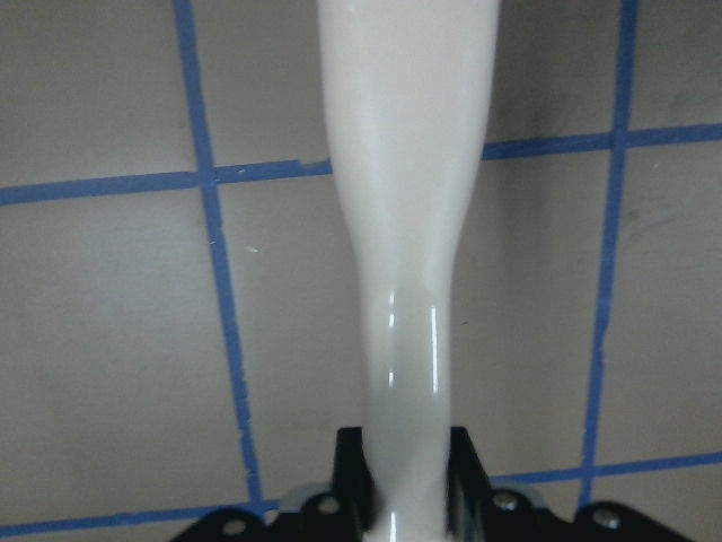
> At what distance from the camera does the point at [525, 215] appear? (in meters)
0.324 m
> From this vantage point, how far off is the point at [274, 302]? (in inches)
13.1 in
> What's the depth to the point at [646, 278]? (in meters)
0.342 m
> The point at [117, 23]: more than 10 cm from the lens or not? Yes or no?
yes
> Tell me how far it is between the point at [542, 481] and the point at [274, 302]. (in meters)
0.241 m
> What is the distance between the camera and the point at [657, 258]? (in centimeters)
33.7 cm
